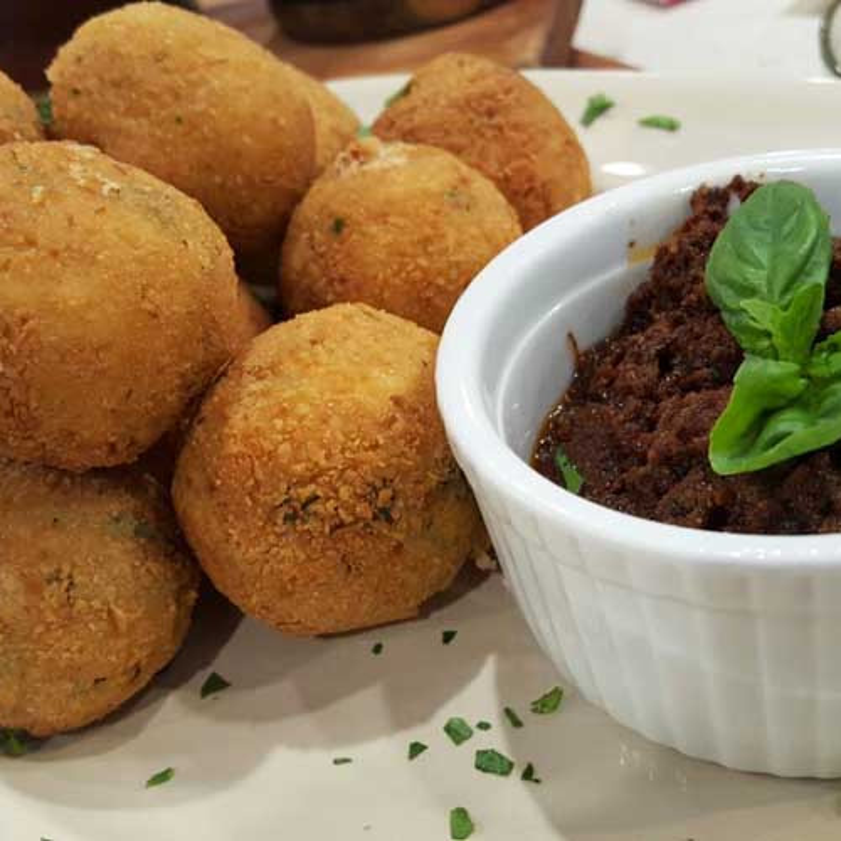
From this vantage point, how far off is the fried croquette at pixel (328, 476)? approximately 27.2 centimetres
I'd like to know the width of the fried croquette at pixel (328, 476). approximately 4.4 centimetres
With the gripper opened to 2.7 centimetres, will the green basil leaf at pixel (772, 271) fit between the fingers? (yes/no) yes
